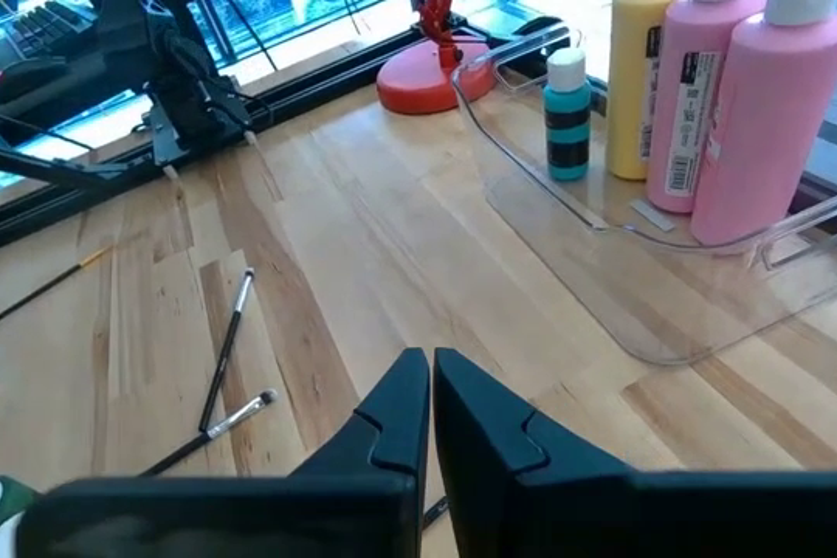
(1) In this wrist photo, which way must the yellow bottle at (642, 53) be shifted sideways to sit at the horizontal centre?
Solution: left
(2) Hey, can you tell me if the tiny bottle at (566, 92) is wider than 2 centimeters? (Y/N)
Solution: Y
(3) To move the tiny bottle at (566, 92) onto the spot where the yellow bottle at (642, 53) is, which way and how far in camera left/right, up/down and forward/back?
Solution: right: 3.6 centimeters; up: 1.0 centimeters; back: 4.1 centimeters
